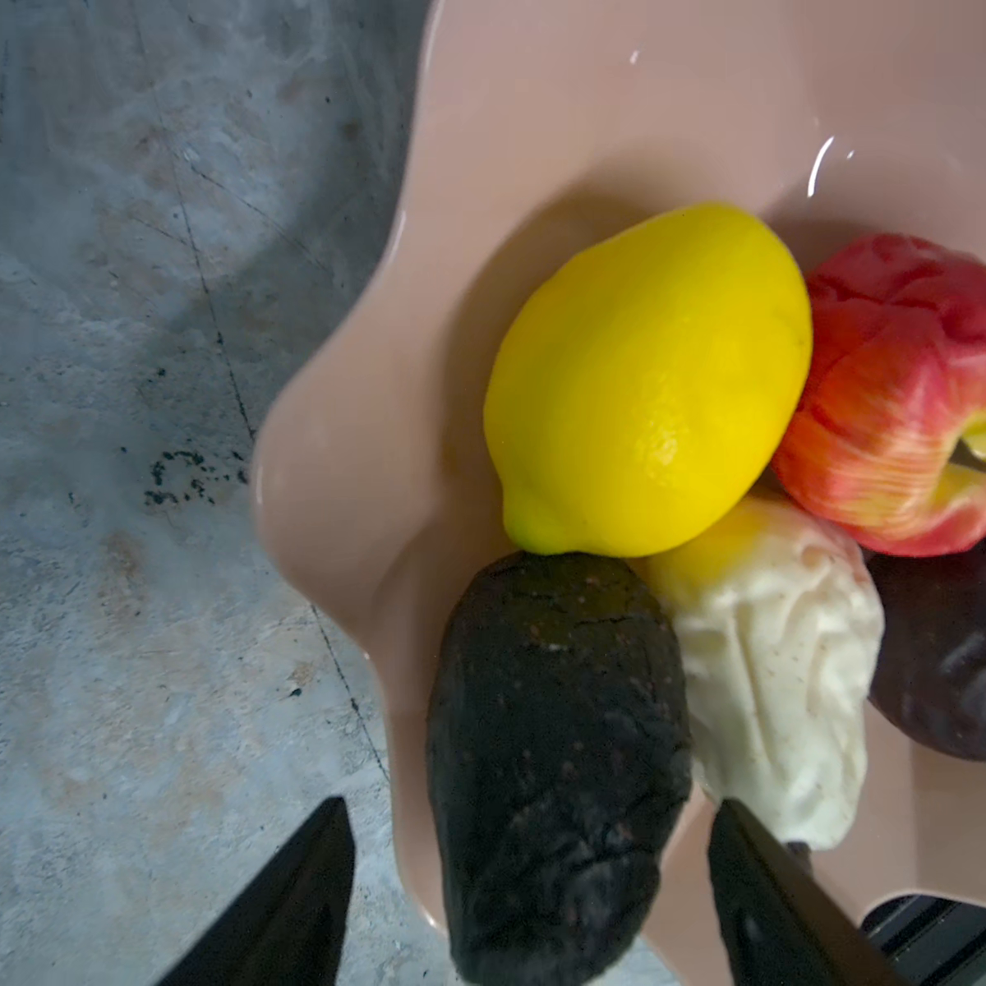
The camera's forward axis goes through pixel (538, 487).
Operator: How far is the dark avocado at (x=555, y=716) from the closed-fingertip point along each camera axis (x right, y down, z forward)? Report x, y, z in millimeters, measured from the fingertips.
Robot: (5, -16, 3)
